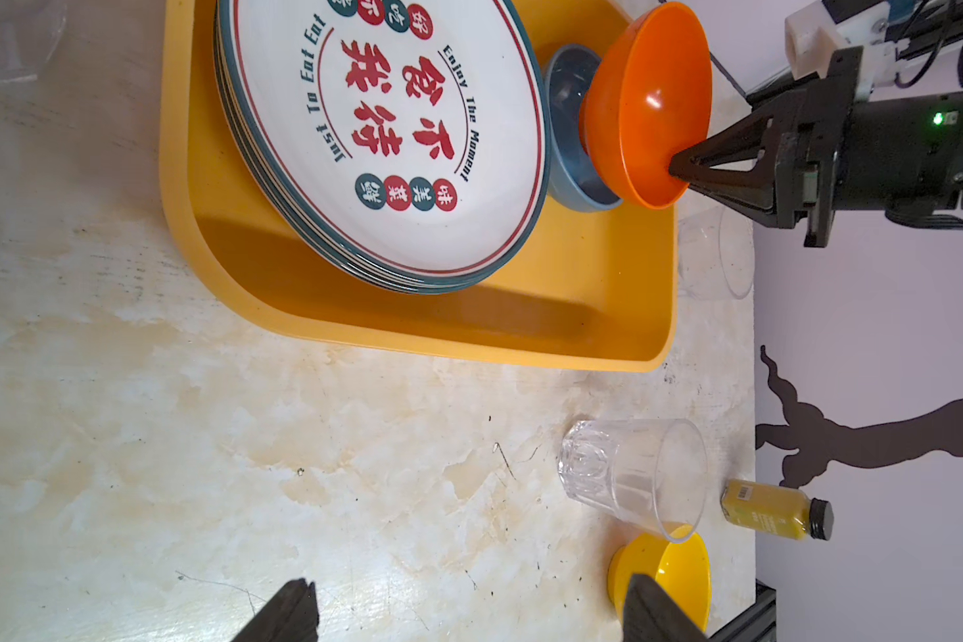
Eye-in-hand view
Tell me which is farther from the gripper's fingertips, the orange bowl @ (649, 101) or the yellow bowl @ (692, 592).
the yellow bowl
Which horizontal side of the yellow plastic bin @ (578, 301) does the robot's hand occupy in the photo?
left
Is the yellow plastic bin @ (578, 301) located up or down from the yellow bowl @ (692, 592), as seen in the picture?
up
Please state how far the blue bowl @ (578, 189) has to travel left/right, up/down and forward/back, in directions relative to the camera, to get to the yellow bowl @ (692, 592). In meters, please.
0.131m to the right, then 0.324m down, then 0.090m forward
